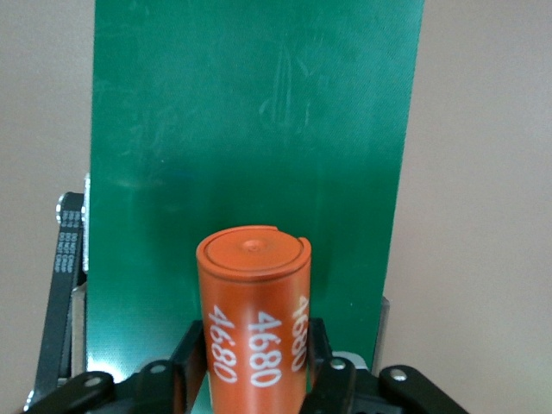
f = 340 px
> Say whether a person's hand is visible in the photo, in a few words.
No, none visible
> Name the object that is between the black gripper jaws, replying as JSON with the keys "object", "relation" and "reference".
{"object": "orange cylinder", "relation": "between", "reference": "black gripper jaws"}
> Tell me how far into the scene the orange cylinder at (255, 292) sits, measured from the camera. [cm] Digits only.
11.2
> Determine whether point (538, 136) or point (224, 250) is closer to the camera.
point (224, 250)
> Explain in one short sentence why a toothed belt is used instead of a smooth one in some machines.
Its teeth mesh with the pulleys so the belt doesn't slip and motion stays in sync.
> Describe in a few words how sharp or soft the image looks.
Slightly soft and grainy
